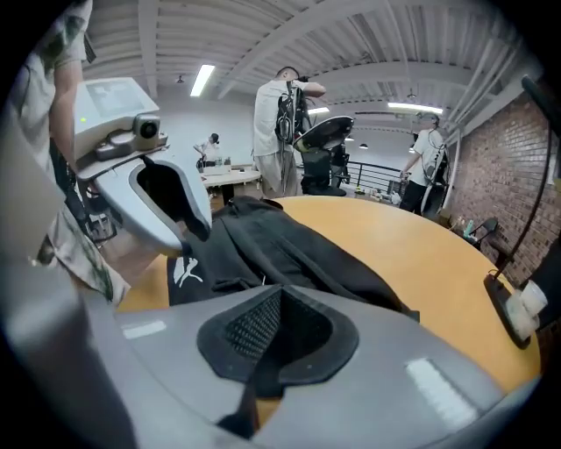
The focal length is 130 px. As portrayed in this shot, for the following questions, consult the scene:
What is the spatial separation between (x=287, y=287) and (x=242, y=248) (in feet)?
0.311

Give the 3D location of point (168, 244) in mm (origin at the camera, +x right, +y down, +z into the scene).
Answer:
(-73, 15, 69)

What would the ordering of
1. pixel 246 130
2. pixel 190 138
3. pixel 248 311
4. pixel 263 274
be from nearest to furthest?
pixel 248 311, pixel 263 274, pixel 190 138, pixel 246 130

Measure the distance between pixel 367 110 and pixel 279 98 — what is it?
4.680 metres

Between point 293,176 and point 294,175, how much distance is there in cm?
2.1

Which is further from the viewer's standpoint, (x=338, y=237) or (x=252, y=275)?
(x=338, y=237)

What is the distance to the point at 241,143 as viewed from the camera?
150.72 inches

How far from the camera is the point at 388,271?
189mm

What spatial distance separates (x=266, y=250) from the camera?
0.170m

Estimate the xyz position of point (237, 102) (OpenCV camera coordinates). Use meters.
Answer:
(-1.400, -3.665, 3.168)

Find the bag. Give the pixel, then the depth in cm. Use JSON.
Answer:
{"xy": [280, 241], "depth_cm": 17.5}

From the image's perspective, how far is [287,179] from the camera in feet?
3.512

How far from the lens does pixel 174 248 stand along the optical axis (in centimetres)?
7.3

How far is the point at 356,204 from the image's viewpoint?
0.503 m

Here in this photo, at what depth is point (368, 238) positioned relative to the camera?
0.935 ft

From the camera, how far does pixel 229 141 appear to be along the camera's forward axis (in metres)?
3.558

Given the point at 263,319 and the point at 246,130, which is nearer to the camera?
the point at 263,319

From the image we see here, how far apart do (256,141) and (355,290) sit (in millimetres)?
1267
